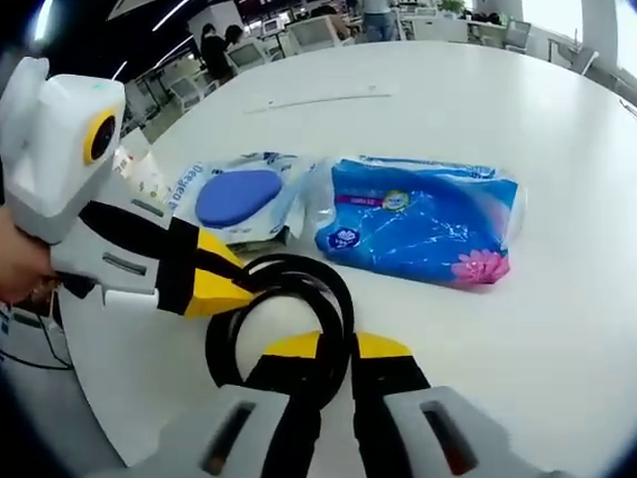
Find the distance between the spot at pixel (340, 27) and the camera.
In camera coordinates, the spot at pixel (340, 27) has a depth of 1.723 metres.
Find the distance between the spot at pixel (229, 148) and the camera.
In camera coordinates, the spot at pixel (229, 148) has a depth of 0.321 metres.
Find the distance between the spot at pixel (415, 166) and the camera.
In camera coordinates, the spot at pixel (415, 166) has a depth of 0.181 metres.
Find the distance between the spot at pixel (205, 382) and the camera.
In camera coordinates, the spot at pixel (205, 382) has a depth of 0.130 metres.
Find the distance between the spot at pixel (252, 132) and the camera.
In camera coordinates, the spot at pixel (252, 132) has a depth of 0.329 metres.
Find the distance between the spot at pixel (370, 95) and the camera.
In camera coordinates, the spot at pixel (370, 95) has a depth of 0.303 metres.
